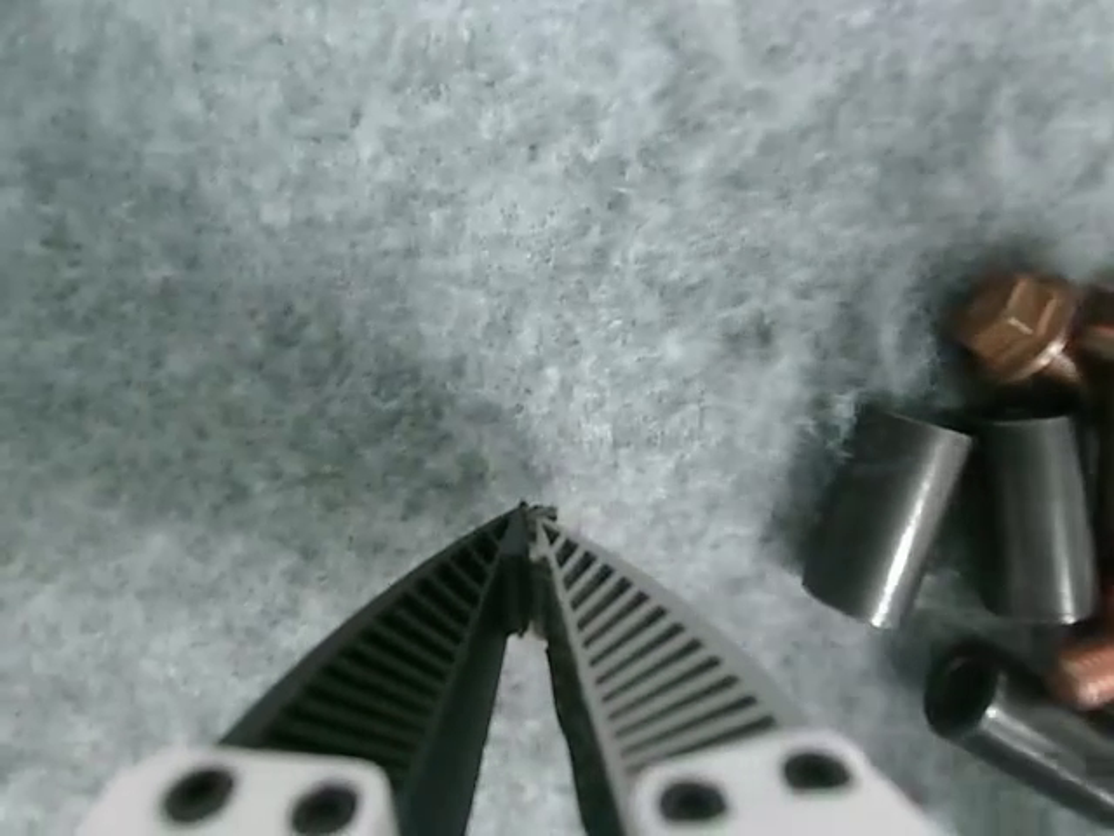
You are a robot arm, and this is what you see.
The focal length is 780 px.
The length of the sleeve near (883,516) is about 0.033m.
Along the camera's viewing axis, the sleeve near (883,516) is 0.126m out.
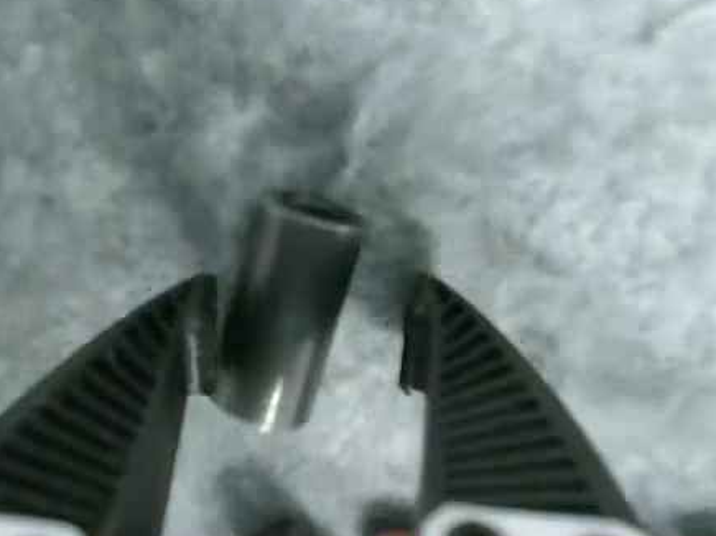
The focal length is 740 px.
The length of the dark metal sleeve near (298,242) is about 0.039m.
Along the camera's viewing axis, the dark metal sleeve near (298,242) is 0.117m out.
